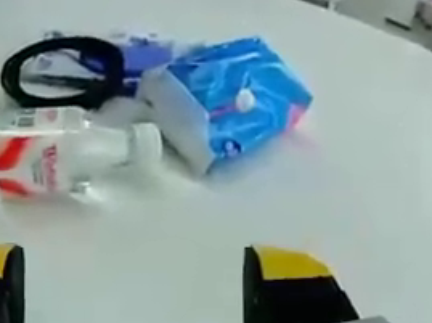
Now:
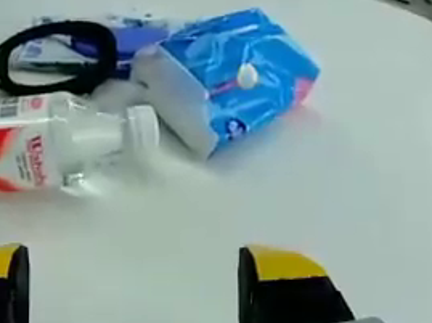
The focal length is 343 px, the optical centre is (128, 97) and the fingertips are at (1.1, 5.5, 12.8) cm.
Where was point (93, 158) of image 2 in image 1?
[101, 168]
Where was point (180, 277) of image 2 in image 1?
[177, 281]
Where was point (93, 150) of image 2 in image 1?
[101, 161]
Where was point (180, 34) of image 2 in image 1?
[185, 59]
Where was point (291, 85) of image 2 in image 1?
[285, 111]
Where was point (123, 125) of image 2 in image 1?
[129, 140]
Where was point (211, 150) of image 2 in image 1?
[207, 166]
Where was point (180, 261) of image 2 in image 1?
[177, 266]
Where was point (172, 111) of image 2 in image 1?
[174, 130]
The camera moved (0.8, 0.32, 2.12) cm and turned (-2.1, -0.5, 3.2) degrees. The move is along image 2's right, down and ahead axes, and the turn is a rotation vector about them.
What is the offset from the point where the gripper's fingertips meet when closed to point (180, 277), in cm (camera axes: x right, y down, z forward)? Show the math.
In image 1: (177, 281)
Lens distortion: too large to triangulate
Depth ≈ 17.5 cm
Right of the camera ≈ 3.0 cm
Down from the camera ≈ 10.3 cm
From the fingertips = (right, down, depth) - fingertips = (3.0, 10.3, 17.5) - (1.1, 5.5, 12.8) = (1.9, 4.8, 4.7) cm
Between the fingers? no
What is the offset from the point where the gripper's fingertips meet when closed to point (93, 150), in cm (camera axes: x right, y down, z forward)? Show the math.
In image 1: (101, 161)
Lens distortion: small
Without the rotation = (101, 161) rotated by (2.1, 0.5, -3.2) degrees = (107, 149)
Disparity in x = 107 - 93 = 14 px
Pixels from centre = 107 - 128 = -21 px
Depth = (focal length * move right - pixels from centre * move ahead) / disparity = (343 * 0.8 - (-21) * 2.12) / 14 = (274.4 - (-44.52)) / 14 = 318.92 / 14 = 22.8 cm
Right of the camera = (x - centre x) * depth / focal length = (93 - 128) * 22.8 / 343 = -2.3 cm
Down from the camera = (y - centre y) * depth / focal length = (150 - 97) * 22.8 / 343 = 3.5 cm
From the fingertips = (right, down, depth) - fingertips = (-2.3, 3.5, 22.8) - (1.1, 5.5, 12.8) = (-3.4, -2.0, 10.0) cm
Between the fingers? no
